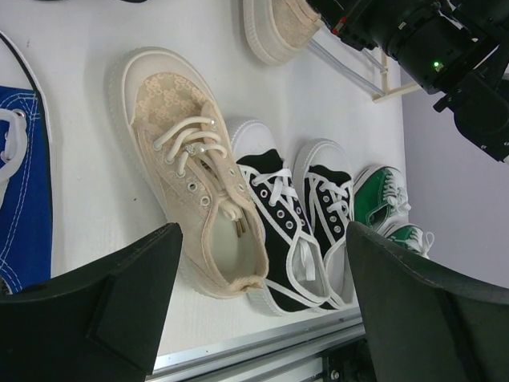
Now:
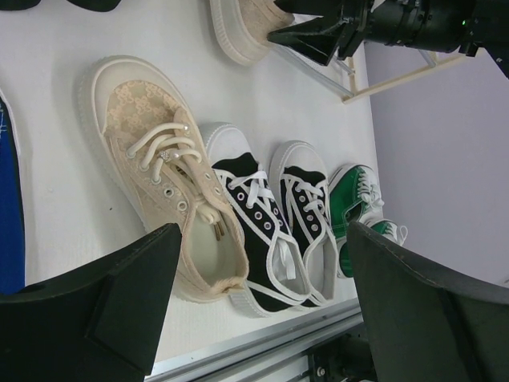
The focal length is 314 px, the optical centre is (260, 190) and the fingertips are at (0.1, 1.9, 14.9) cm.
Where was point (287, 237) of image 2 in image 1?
[308, 237]
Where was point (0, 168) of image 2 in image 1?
[32, 155]
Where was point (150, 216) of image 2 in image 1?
[172, 209]
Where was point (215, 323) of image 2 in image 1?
[231, 318]
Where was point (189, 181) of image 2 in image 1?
[213, 176]
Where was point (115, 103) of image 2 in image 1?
[144, 94]
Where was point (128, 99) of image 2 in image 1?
[157, 91]
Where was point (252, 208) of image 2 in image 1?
[275, 206]
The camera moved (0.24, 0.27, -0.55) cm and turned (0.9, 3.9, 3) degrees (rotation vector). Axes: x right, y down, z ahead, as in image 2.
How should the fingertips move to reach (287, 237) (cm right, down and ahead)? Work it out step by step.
Same point in image 1: (308, 237)
Lens distortion: small
With the camera's turn undone = (308, 237) rotated by (-0.9, -3.9, -3) degrees = (289, 240)
Disparity in y = 240 - 237 = 3 px, too small to triangulate
Estimated depth ≈ 36.6 cm
Right of the camera = (x - centre x) * depth / focal length = (287 - 260) * 36.6 / 314 = 3.1 cm
Down from the camera = (y - centre y) * depth / focal length = (237 - 190) * 36.6 / 314 = 5.5 cm
From the fingertips = (right, down, depth) - fingertips = (3.1, 5.5, 36.6) - (0.1, 1.9, 14.9) = (3.0, 3.6, 21.7) cm
Between the fingers? no
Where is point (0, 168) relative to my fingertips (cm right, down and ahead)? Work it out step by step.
Same point in image 1: (32, 155)
Lens distortion: small
With the camera's turn undone = (32, 155) rotated by (-0.9, -3.9, -3) degrees = (-4, 171)
Disparity in x = -4 - 0 = -4 px, too small to triangulate
Estimated depth ≈ 21.9 cm
Right of the camera ≈ -18.4 cm
Down from the camera ≈ -1.6 cm
From the fingertips = (right, down, depth) - fingertips = (-18.4, -1.6, 21.9) - (0.1, 1.9, 14.9) = (-18.5, -3.5, 7.0) cm
Between the fingers? no
